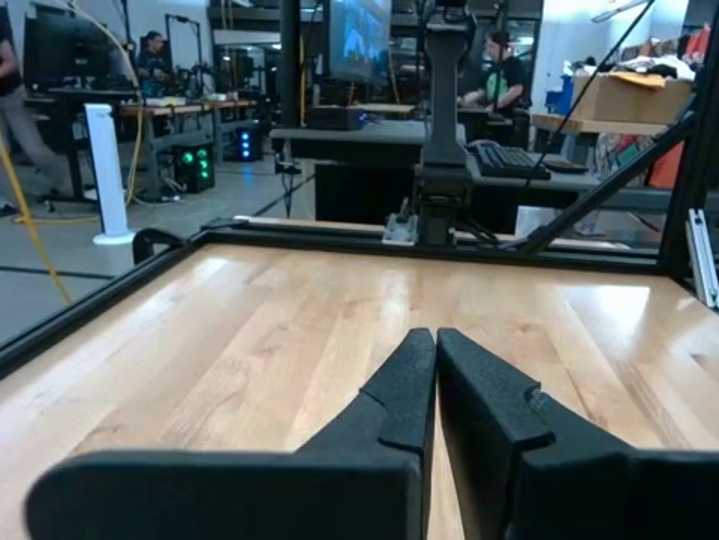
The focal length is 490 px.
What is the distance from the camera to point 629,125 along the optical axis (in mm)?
2066

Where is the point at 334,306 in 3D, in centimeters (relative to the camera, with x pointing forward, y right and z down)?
(58.7, -2.9, 4.4)

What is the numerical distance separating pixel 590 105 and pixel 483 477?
8.004 feet

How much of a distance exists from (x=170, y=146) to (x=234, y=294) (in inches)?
195.46

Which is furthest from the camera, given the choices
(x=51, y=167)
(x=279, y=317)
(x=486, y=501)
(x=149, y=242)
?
(x=51, y=167)

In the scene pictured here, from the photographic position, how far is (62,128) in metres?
4.49

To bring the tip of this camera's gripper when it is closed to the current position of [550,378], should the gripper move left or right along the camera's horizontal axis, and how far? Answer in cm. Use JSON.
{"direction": "right", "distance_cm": 16.1}

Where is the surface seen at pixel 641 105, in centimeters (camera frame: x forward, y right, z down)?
(202.4, 122.5, -71.2)

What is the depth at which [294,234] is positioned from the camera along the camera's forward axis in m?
0.81

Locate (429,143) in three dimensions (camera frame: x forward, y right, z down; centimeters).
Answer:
(72.8, 10.6, -19.1)

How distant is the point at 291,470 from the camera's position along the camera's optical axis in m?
0.04

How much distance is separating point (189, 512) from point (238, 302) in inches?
22.42

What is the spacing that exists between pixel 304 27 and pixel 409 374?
1277mm

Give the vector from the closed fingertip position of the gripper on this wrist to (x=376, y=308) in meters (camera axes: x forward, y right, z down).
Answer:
(0.476, 0.005, 0.026)

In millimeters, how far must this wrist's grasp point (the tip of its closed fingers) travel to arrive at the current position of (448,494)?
239

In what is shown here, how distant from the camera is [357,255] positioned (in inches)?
30.39

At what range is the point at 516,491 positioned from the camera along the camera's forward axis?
0.06m

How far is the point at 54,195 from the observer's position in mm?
4598

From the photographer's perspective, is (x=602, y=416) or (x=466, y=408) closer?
(x=466, y=408)

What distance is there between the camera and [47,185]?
470.5 cm

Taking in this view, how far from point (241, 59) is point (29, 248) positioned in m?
2.76

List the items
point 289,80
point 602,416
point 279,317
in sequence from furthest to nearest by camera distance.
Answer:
point 289,80 > point 279,317 > point 602,416

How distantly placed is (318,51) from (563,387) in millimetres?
1056

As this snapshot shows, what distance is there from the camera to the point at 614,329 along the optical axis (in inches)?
21.22

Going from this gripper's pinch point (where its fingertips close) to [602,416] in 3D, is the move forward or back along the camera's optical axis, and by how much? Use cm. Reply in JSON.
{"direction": "forward", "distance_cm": 27.8}

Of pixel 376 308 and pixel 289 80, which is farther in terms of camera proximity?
pixel 289 80

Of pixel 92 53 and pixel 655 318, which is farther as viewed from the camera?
pixel 92 53
